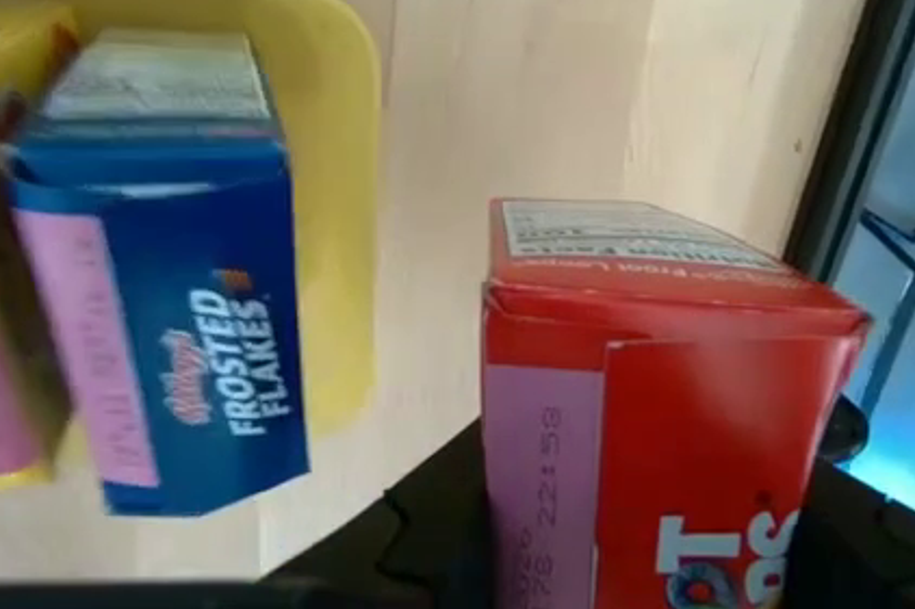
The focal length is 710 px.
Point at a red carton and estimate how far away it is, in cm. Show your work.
Pixel: (673, 350)
Edges: (486, 458), (812, 458)
Size in pixels = 812 - 486 = 326 px
Physical size: about 3.4 cm
Depth = focal length * physical size / size in pixels = 710 * 3.4 / 326 = 7.4 cm
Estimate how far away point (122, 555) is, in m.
0.287
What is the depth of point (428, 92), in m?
0.243
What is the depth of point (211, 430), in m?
0.130
